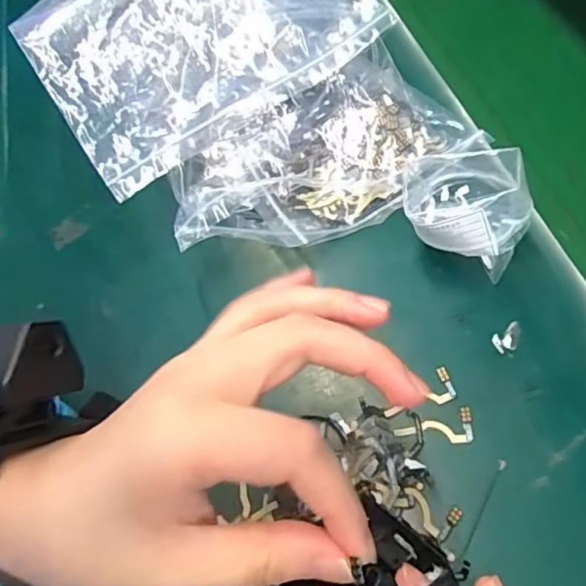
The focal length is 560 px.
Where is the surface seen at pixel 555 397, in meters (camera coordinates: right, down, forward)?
(0.143, 0.054, 0.306)

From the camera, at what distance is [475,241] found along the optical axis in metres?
0.313

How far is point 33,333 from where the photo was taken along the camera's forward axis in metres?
0.220

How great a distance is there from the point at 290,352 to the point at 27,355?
100 millimetres

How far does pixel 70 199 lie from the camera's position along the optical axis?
42.9cm

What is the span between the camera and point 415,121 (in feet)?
1.255

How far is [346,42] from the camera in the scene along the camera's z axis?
36.8cm

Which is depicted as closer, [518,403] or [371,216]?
[518,403]

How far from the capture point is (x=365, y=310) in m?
0.205

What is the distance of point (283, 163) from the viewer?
15.15 inches

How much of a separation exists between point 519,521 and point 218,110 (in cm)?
29.4

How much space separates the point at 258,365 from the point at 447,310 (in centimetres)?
18.2

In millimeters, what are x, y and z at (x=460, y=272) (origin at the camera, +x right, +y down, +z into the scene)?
(105, -15, 348)

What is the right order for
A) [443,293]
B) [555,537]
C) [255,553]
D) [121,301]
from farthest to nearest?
[121,301], [443,293], [555,537], [255,553]

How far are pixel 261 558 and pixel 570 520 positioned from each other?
175 mm

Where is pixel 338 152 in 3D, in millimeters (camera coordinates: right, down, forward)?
(32, -100, 381)

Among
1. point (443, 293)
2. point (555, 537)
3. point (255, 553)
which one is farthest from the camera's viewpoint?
point (443, 293)

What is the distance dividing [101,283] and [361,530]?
26.9 centimetres

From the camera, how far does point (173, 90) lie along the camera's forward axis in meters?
0.366

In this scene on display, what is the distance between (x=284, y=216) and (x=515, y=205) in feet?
0.485

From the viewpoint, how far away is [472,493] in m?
0.294

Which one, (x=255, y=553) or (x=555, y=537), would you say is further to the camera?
(x=555, y=537)
